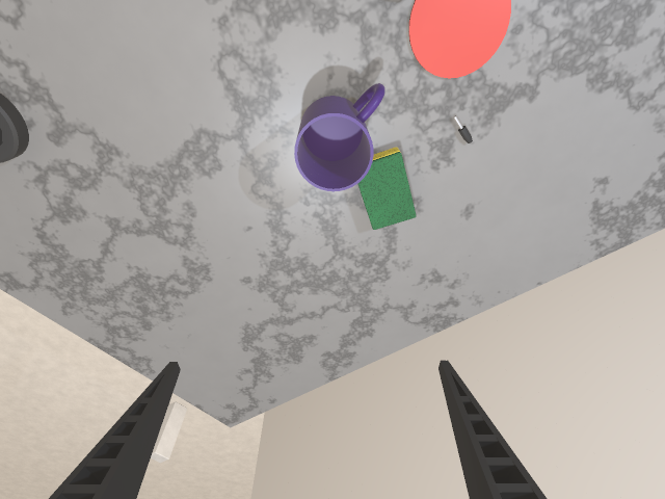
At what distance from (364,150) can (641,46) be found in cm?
31.9

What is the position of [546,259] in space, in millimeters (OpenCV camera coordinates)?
(330, 15, 527)

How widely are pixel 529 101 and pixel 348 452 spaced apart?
0.670 metres

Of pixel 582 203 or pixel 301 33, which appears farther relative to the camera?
pixel 582 203

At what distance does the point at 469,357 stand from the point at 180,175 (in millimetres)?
597

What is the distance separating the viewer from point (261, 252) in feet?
1.679

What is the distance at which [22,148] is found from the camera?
1.352 feet

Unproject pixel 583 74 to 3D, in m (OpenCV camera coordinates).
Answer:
(0.283, -0.198, 0.385)

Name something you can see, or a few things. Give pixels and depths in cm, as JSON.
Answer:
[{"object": "mug", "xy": [337, 140], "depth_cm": 41.8}, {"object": "sponge", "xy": [387, 190], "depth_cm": 43.2}, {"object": "coaster", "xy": [457, 33], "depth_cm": 35.8}, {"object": "plug", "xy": [463, 131], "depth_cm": 40.9}]

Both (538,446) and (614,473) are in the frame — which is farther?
(538,446)

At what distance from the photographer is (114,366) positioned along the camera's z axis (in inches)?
80.82

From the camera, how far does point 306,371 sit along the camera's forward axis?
2.194 ft

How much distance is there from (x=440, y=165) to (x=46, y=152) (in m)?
0.496

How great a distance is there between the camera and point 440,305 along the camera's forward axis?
577 mm

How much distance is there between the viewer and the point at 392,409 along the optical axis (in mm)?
686

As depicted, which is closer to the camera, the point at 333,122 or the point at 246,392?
the point at 333,122

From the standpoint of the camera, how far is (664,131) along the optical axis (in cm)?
42.2

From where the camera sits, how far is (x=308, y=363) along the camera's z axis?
655 millimetres
